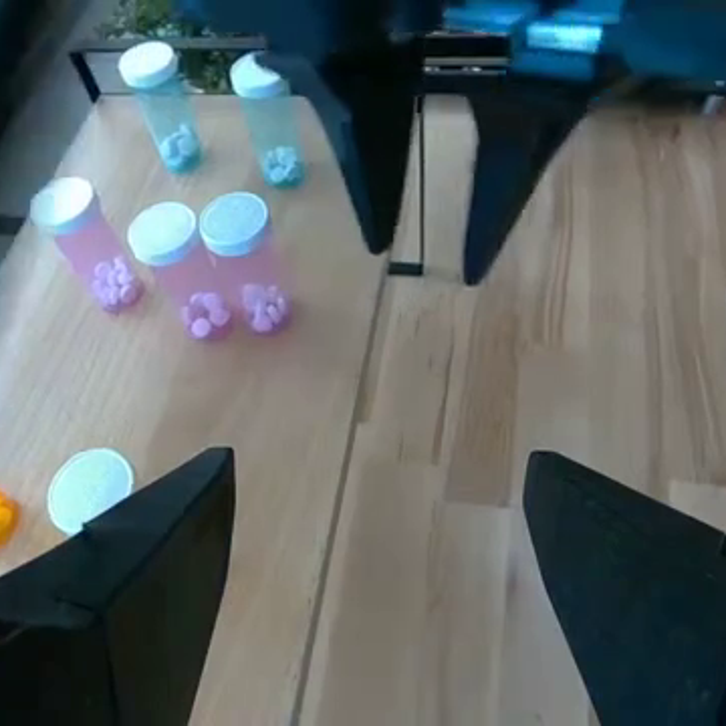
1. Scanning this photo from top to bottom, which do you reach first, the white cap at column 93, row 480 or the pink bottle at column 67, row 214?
The pink bottle.
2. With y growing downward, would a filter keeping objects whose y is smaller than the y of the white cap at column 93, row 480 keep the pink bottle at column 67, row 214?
Yes.
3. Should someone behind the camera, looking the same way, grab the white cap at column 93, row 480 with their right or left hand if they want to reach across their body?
Right.
